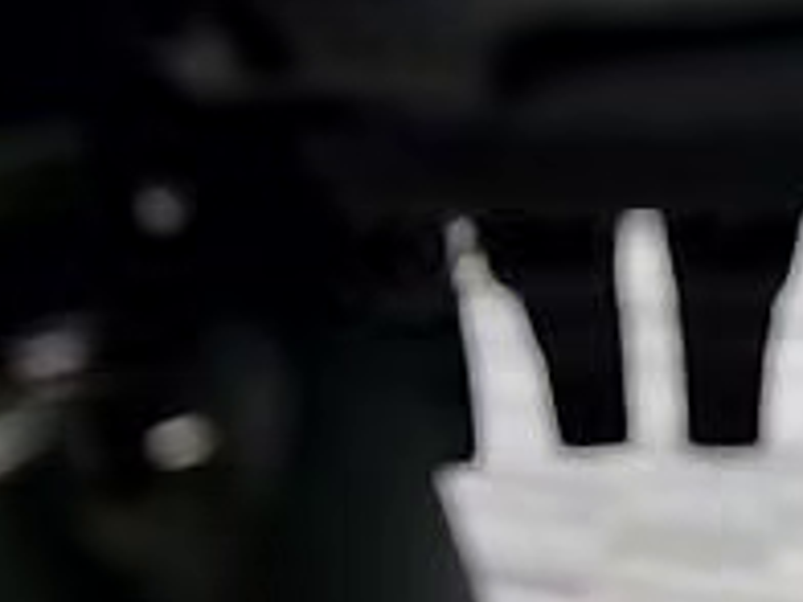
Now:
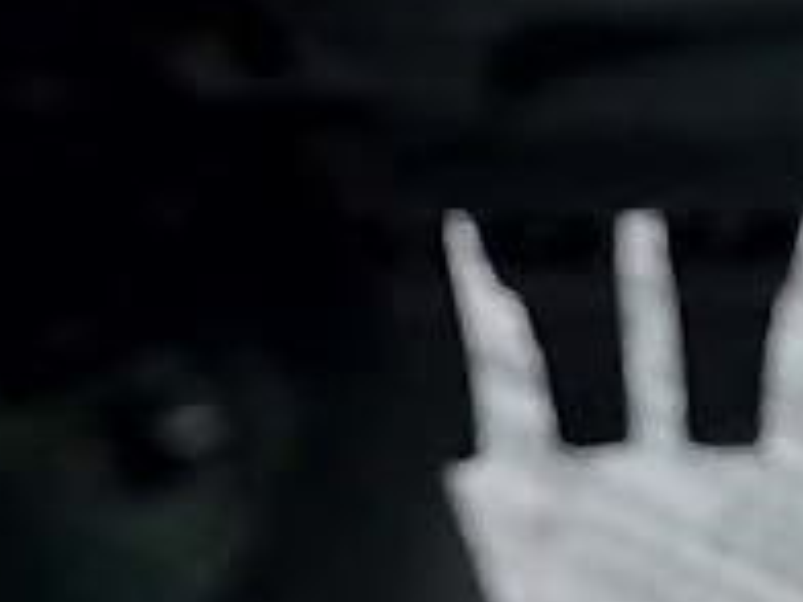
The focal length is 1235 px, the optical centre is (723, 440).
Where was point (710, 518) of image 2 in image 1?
out of view
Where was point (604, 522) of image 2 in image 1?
out of view
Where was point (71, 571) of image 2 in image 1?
on the gripper
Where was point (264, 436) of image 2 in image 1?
on the gripper
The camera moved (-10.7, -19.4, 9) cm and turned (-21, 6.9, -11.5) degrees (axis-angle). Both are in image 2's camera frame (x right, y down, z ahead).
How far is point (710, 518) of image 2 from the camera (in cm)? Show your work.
In image 1: out of view, so can't triangulate
Depth ≈ 60.1 cm
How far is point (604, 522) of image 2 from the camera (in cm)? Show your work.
In image 1: out of view, so can't triangulate
Depth ≈ 60.8 cm
